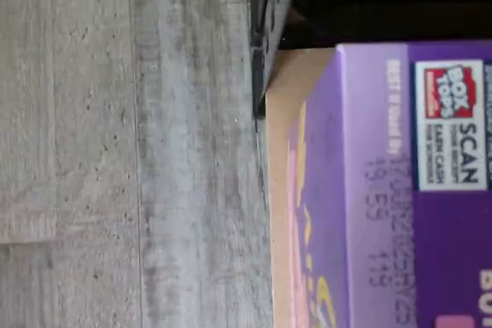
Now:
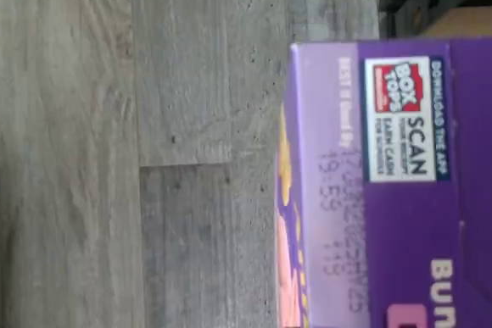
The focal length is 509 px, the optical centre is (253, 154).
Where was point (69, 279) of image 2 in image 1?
out of view
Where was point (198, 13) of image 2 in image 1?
[17, 45]
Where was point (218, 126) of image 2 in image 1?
[39, 193]
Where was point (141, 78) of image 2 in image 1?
out of view
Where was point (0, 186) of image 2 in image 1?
out of view
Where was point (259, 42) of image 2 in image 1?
[97, 84]
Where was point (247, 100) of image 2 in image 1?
[79, 158]
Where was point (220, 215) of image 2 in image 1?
[38, 311]
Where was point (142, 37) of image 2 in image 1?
out of view
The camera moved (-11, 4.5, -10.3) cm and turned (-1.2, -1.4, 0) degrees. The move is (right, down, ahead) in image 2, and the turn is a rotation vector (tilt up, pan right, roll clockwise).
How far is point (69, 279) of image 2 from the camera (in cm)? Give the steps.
In image 1: out of view, so can't triangulate
Estimated depth ≈ 46.0 cm
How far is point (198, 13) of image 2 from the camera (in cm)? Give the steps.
In image 1: (17, 45)
Lens distortion: small
Corrected for the turn = (17, 45) rotated by (1.2, 1.4, 0) degrees = (31, 35)
Shift in x = 31 − 198 = -167 px
Pixels from centre = 31 − 253 = -222 px
Depth = (focal length × move right − pixels from centre × move ahead) ÷ shift = (509 × (-11) − (-222) × (-10.3)) ÷ (-167) = (-5599 − 2286.6) ÷ (-167) = -7885.6 ÷ (-167) = 47.2 cm
